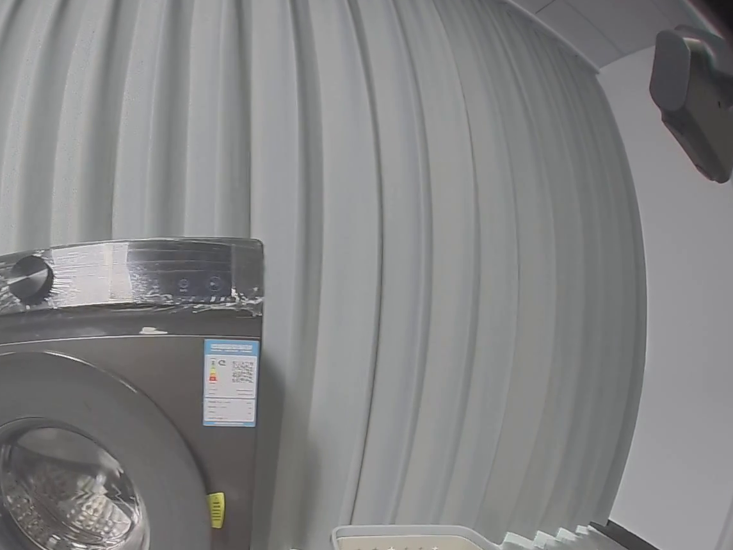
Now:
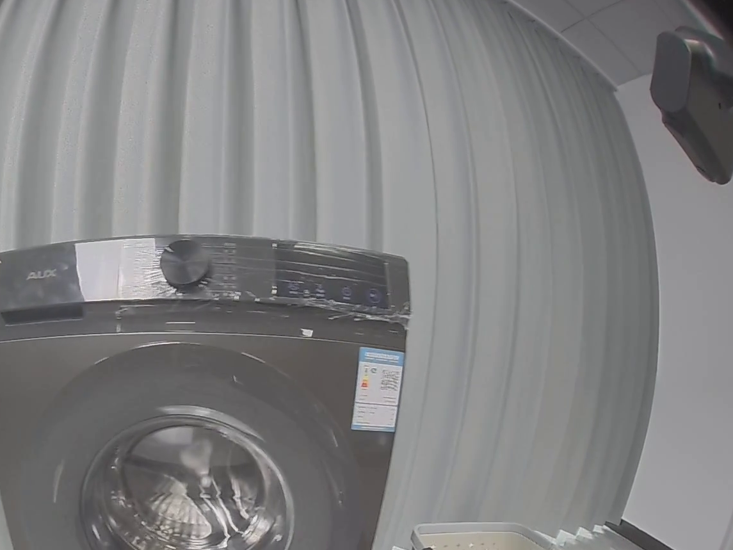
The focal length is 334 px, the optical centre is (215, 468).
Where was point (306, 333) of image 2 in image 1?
[148, 331]
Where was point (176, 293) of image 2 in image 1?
[24, 306]
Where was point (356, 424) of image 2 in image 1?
[208, 420]
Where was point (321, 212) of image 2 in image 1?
[255, 208]
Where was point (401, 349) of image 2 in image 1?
[255, 338]
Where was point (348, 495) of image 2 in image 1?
[195, 495]
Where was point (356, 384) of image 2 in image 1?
[204, 378]
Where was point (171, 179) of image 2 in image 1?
[103, 186]
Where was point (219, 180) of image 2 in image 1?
[146, 183]
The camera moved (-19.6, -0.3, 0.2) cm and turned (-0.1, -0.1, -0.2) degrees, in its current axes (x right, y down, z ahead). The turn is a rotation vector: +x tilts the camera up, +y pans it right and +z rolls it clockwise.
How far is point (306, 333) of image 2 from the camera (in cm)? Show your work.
Same point in image 1: (148, 331)
Lens distortion: too large to triangulate
Depth by eye ≈ 38.8 cm
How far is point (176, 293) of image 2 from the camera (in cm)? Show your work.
Same point in image 1: (24, 306)
Lens distortion: too large to triangulate
Depth by eye ≈ 36.6 cm
